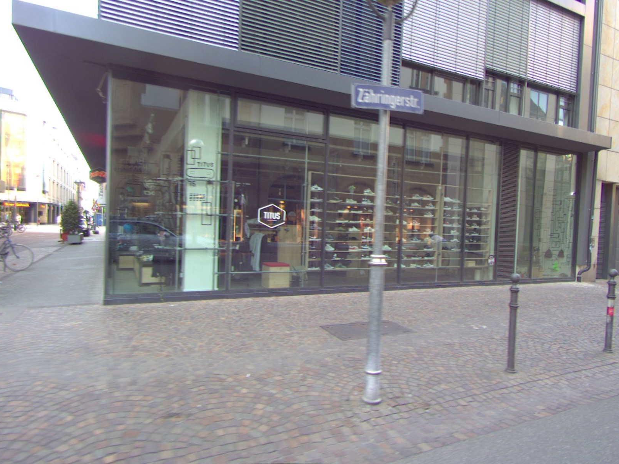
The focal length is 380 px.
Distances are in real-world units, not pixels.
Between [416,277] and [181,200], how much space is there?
597 centimetres

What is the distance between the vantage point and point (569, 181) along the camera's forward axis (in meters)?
12.3

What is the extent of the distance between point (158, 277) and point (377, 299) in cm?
443

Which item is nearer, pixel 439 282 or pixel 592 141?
pixel 439 282

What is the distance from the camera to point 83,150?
49.0 feet

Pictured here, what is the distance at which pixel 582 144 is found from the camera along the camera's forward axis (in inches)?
451

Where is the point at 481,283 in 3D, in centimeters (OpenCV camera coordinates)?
(439, 127, 998)

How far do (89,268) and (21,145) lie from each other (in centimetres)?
6184

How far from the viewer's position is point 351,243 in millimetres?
10305

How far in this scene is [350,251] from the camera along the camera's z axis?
10.2 m

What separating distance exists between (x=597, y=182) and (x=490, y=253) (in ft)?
17.7

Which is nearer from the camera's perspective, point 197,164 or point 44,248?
point 197,164

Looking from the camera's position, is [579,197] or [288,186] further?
[288,186]

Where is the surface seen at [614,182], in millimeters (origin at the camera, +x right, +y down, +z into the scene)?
(10749, -1665, 14053)

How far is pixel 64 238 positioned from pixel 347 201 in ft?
57.1

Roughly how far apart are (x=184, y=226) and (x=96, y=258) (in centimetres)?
406

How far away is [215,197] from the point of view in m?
7.36

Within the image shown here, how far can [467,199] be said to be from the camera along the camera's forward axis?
10.2 meters

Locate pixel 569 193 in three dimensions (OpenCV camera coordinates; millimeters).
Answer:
(8056, -1143, 12305)

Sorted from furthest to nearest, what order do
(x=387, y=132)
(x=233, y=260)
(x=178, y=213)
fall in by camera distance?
1. (x=233, y=260)
2. (x=178, y=213)
3. (x=387, y=132)

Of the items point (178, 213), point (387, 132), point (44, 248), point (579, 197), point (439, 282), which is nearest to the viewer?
point (387, 132)

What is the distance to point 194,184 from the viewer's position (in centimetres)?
712

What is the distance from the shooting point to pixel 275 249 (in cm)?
928
